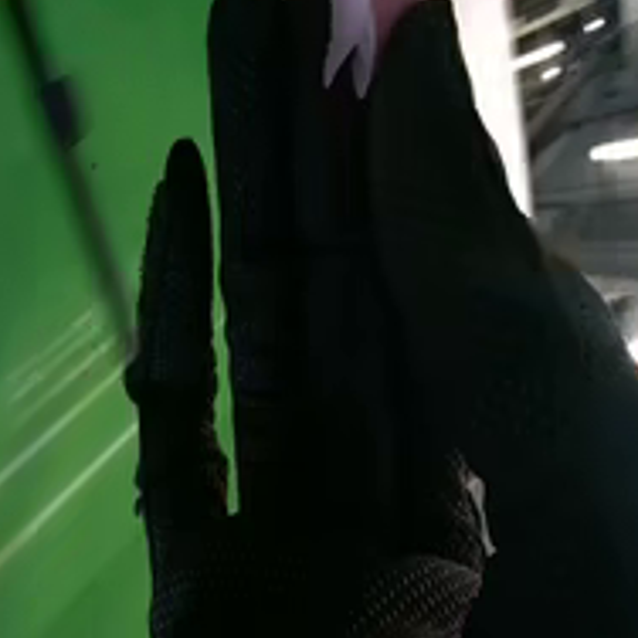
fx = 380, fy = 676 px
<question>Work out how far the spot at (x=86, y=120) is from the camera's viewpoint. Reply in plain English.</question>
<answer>I'd say 34.0 cm.</answer>
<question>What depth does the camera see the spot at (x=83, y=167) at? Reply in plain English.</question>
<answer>33.9 cm, roughly.</answer>
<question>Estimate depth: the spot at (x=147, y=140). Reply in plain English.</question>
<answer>Its depth is about 37.4 cm.</answer>
